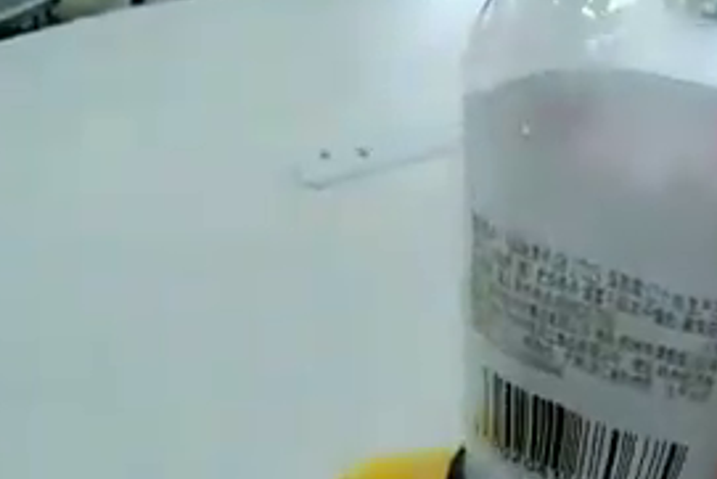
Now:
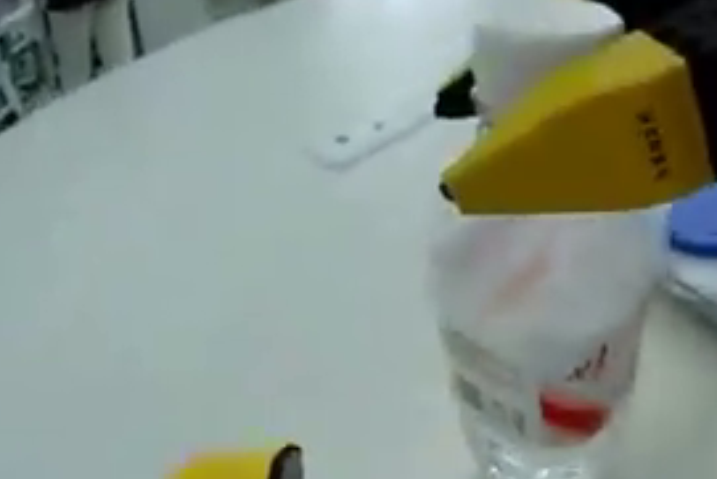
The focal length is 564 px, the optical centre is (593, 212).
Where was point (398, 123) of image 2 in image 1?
[385, 153]
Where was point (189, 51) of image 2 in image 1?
[225, 5]
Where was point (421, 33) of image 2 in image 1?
[443, 56]
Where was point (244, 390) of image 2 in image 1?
[167, 390]
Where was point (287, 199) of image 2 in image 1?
[258, 206]
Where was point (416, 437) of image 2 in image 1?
out of view
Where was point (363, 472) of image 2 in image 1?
out of view
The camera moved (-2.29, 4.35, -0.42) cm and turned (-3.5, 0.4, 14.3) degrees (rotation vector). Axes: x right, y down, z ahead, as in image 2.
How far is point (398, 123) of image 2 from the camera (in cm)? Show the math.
Same point in image 1: (385, 153)
Lens distortion: too large to triangulate
Depth ≈ 45.7 cm
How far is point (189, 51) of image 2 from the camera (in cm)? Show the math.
Same point in image 1: (225, 5)
Lens distortion: too large to triangulate
Depth ≈ 64.9 cm
